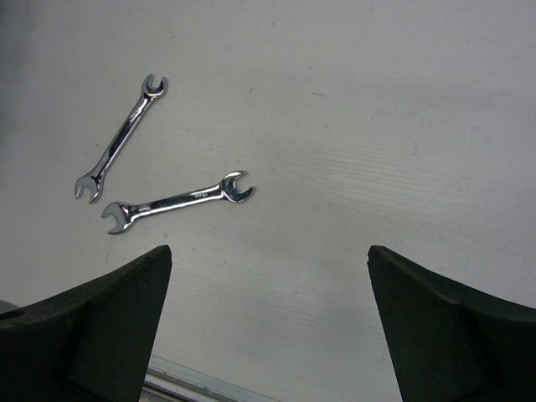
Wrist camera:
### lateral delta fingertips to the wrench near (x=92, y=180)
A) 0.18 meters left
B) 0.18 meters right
A) 0.18 meters left

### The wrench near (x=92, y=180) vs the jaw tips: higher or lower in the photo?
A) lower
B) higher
B) higher

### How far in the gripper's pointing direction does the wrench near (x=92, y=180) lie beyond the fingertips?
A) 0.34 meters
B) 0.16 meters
B) 0.16 meters

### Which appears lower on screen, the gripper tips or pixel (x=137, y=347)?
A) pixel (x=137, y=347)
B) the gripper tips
A) pixel (x=137, y=347)

